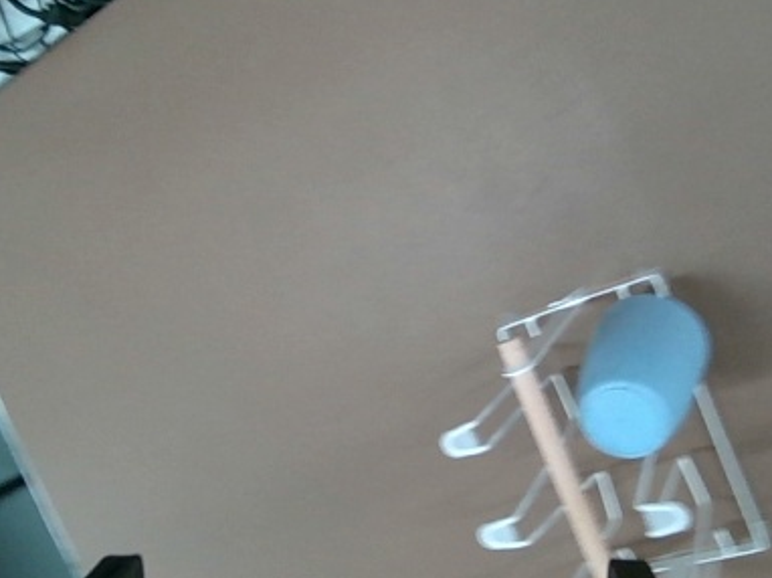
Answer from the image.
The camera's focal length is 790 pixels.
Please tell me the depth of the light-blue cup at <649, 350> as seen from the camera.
It's 18.4in away.
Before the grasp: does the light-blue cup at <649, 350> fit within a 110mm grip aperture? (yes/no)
yes
